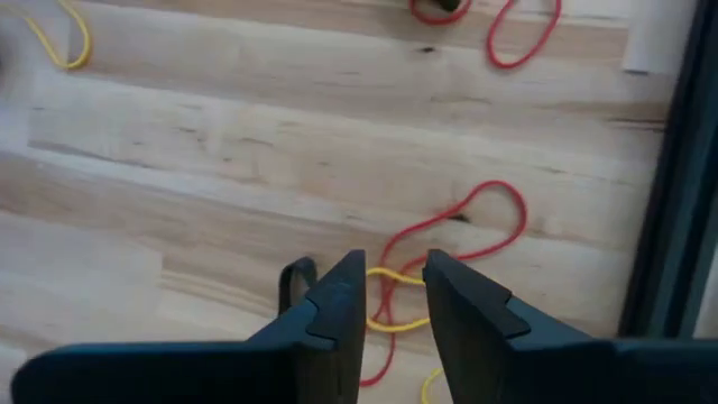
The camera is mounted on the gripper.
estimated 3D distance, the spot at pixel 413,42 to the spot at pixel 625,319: 0.180 m
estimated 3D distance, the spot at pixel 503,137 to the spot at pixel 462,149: 0.021 m
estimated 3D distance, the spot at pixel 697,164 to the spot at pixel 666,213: 0.025 m
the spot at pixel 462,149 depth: 0.191 m
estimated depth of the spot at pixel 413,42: 0.190 m
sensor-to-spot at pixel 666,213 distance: 0.172 m
